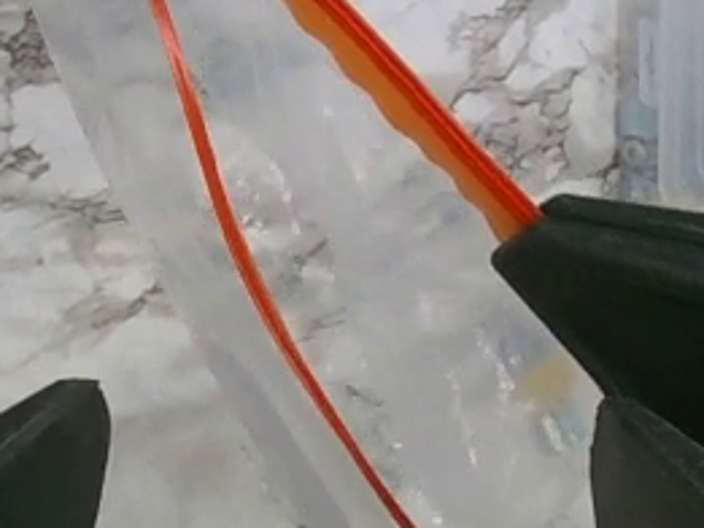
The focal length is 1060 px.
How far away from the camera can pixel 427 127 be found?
171mm

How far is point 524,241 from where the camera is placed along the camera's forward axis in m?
0.170

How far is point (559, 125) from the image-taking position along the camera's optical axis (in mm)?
505

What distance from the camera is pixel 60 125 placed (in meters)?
0.371

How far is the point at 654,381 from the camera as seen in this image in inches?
6.66

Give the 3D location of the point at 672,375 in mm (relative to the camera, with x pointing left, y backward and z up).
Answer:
(-51, -166, -18)

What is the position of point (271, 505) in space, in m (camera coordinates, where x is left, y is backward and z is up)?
(0.030, -0.389, -0.089)

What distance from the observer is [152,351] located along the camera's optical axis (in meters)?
0.375

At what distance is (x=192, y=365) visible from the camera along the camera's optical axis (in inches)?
15.07

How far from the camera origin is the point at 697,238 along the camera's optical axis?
0.524 ft

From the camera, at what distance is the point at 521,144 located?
0.489 metres

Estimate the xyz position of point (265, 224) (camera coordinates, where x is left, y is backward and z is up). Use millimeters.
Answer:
(32, -403, 15)
